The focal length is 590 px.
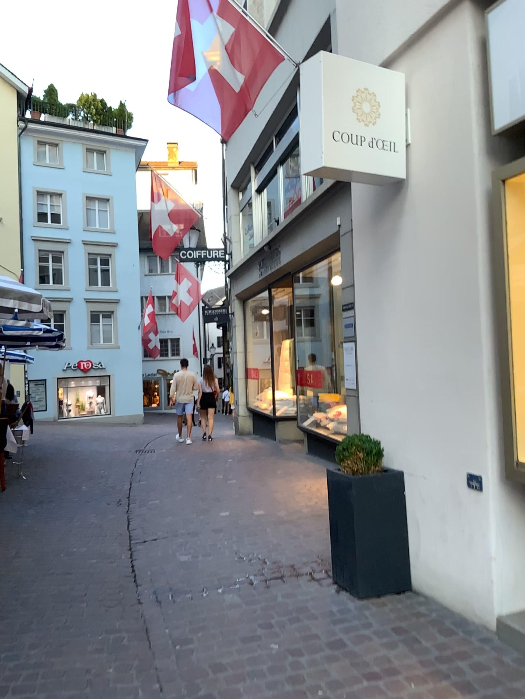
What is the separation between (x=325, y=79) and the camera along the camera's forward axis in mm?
3123

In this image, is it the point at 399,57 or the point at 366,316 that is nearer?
the point at 399,57

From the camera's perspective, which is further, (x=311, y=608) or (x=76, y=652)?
(x=311, y=608)

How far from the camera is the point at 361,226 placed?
12.7ft

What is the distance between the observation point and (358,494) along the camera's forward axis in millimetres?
3398

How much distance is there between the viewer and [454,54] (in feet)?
9.77

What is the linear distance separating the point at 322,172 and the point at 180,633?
257cm

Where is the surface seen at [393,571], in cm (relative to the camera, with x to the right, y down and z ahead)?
(78, 135, 345)

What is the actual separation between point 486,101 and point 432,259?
0.82 m

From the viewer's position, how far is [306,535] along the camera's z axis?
452 centimetres

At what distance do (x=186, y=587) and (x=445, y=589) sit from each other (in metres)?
1.63

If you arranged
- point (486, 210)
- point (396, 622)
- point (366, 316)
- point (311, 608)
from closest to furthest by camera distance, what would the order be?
point (486, 210)
point (396, 622)
point (311, 608)
point (366, 316)

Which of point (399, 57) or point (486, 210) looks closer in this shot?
point (486, 210)

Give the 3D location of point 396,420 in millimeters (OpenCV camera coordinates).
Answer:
(825, 480, 3570)

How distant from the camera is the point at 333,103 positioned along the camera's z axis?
3.12m

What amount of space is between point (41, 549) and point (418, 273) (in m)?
3.42

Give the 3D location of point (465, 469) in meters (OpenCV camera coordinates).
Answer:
(1.03, 0.65, 2.97)

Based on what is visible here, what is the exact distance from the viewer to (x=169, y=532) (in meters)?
4.78

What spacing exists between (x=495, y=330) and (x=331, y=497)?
1401 mm

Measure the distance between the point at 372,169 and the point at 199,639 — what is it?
265cm

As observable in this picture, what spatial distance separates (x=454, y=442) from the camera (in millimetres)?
3051

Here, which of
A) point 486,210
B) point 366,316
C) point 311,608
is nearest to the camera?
point 486,210

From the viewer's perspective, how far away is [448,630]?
2930 mm
